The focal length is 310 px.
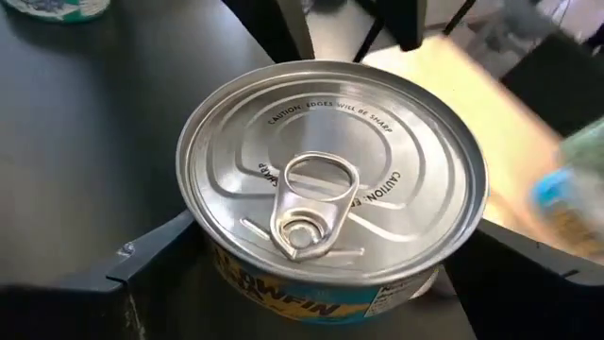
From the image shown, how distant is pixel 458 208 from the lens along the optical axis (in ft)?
0.257

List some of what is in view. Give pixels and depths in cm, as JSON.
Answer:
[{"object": "silver-lidded tin", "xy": [329, 222], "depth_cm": 7.4}]

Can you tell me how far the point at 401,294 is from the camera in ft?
0.252

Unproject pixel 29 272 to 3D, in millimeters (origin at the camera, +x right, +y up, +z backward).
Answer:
(-154, -58, -172)

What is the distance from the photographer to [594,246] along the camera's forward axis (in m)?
0.253

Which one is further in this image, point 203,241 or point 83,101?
point 83,101

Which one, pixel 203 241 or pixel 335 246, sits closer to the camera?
pixel 335 246

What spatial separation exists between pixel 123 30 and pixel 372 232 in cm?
34.2

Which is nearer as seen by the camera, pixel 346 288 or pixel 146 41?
pixel 346 288

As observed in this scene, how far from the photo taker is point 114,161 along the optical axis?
22.7 cm

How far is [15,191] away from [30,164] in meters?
0.021

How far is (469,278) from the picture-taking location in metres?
0.085

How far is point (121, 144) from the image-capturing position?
0.235 m

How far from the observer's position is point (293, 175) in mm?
85

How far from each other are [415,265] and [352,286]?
1.5 cm

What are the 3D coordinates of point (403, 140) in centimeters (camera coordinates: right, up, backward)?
(3.1, 0.9, -9.3)

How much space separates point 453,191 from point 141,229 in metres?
0.196

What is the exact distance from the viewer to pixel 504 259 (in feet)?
0.237
